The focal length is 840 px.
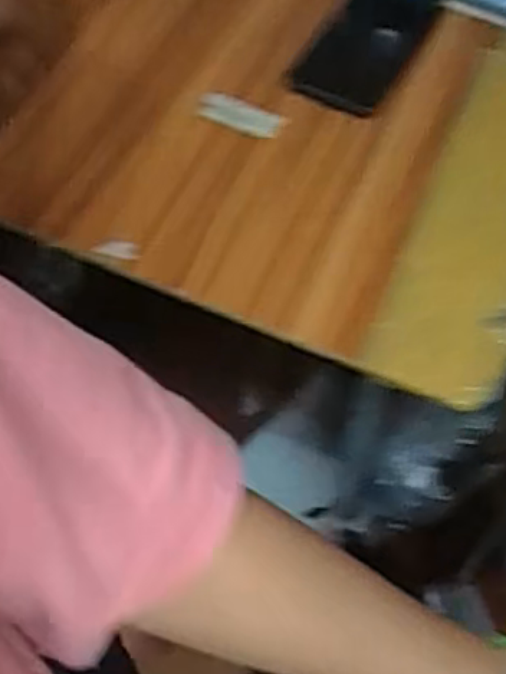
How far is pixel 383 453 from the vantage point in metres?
0.786

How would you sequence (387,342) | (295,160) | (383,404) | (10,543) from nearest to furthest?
(10,543)
(387,342)
(295,160)
(383,404)

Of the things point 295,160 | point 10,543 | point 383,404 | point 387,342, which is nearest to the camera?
point 10,543

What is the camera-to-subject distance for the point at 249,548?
34.4 centimetres

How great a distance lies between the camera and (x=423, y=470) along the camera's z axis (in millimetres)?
765

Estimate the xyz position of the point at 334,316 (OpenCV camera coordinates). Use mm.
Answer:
(57, -14, 591)

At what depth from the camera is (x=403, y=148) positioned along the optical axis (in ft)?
2.246

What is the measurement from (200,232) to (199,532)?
360 millimetres

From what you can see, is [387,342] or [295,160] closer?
[387,342]

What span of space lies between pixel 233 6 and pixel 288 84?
0.404 ft

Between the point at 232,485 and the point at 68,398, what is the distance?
0.094 metres

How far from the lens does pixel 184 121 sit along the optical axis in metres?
0.696

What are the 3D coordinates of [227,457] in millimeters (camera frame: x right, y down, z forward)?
(-10, 50, 343)

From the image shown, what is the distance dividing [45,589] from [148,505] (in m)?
0.048

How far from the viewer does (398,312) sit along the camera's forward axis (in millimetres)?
595

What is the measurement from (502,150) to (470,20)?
16.8 cm

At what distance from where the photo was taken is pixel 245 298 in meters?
0.609

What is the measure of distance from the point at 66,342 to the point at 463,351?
14.22 inches

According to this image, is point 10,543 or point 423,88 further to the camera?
point 423,88

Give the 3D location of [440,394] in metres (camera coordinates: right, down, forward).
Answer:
(0.127, 0.039, 0.568)

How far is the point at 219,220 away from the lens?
2.153 feet

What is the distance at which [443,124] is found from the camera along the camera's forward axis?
2.281ft
